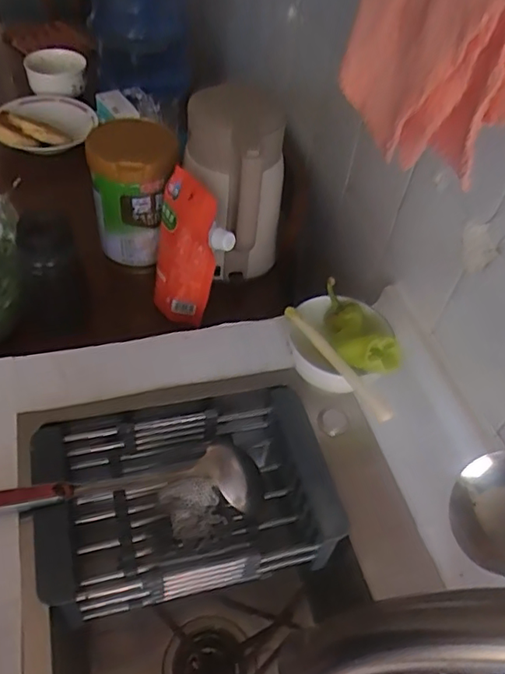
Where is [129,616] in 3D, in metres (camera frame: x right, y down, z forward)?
(-0.182, 0.412, 0.819)

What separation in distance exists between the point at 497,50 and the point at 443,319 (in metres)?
0.41

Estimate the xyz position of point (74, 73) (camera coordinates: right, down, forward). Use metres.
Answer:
(-0.423, -0.621, 1.362)

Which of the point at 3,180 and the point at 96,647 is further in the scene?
the point at 3,180

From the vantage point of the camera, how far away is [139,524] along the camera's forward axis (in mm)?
658

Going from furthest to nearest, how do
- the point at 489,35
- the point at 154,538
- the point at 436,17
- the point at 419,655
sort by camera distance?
1. the point at 154,538
2. the point at 436,17
3. the point at 489,35
4. the point at 419,655

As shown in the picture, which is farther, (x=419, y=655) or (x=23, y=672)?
(x=23, y=672)

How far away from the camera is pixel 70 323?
1.02 m

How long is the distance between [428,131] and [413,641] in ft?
1.24

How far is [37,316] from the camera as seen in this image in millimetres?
955

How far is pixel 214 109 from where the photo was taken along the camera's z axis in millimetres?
800

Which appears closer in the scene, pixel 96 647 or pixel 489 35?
pixel 489 35

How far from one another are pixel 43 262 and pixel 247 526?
40.9 cm

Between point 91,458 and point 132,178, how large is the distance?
0.39m

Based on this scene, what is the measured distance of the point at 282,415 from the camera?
711 millimetres

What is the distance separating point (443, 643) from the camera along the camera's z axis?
6.65 inches

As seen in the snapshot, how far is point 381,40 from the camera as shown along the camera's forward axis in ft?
1.61

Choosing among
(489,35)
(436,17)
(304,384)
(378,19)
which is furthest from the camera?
(304,384)

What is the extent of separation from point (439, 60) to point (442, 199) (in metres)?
0.32

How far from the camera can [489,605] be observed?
16.7 cm

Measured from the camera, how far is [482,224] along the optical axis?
2.086ft

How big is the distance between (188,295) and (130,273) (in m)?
0.16

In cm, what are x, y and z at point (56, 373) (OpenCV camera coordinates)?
(-25.3, 4.7, 72.4)
